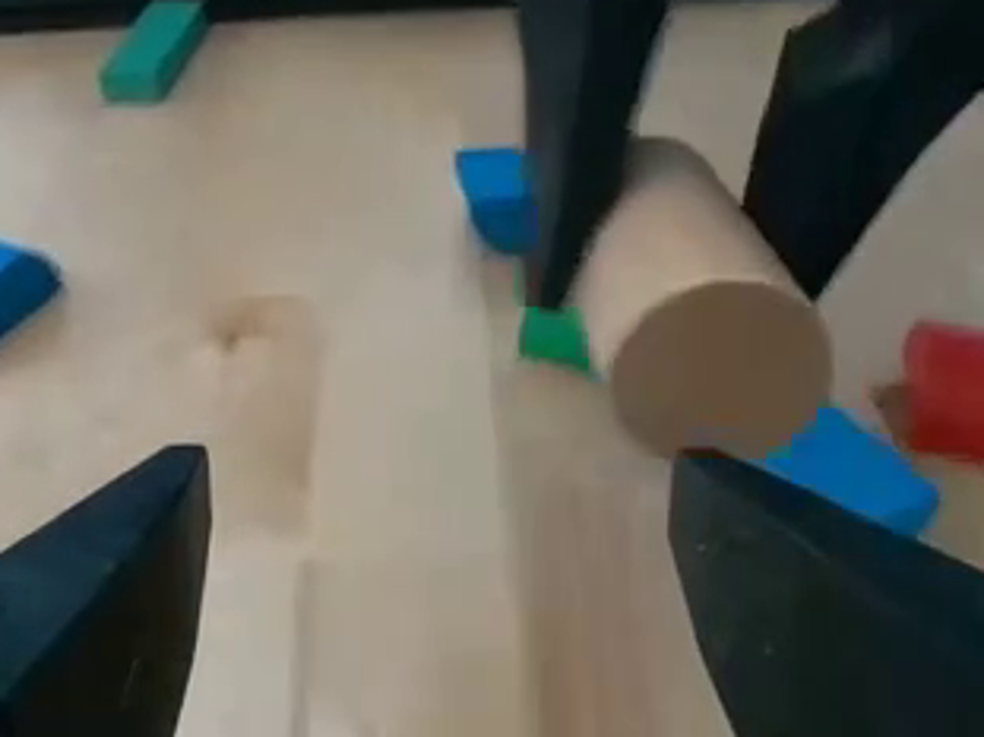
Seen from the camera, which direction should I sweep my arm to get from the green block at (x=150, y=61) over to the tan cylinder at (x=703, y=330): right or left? right
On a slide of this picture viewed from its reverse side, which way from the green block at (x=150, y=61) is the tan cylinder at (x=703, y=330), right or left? left
